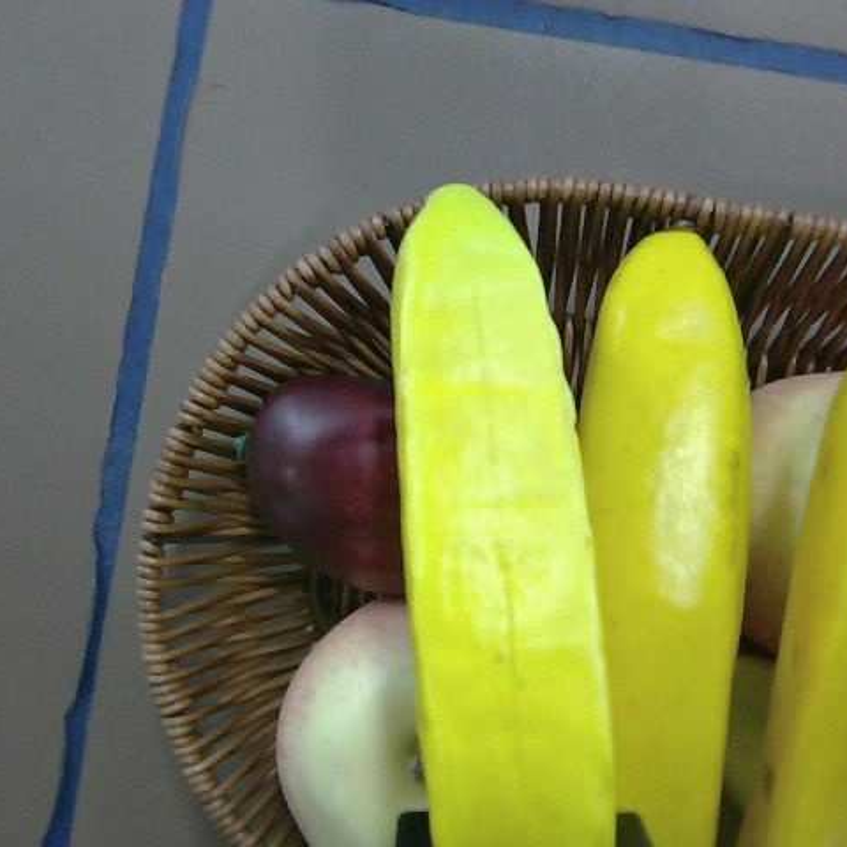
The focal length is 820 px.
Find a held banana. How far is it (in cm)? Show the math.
Location: (496, 583)
Opposite edges: (402, 527), (587, 510)
Apparent size = √((587 − 402)² + (527 − 510)²) = 186 px
True size ≈ 2.8 cm
Distance from the camera = focal length × true size / apparent size = 820 × 2.8 / 186 = 12.3 cm
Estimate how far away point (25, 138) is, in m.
0.273
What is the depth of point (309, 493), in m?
0.213
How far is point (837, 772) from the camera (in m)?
0.152
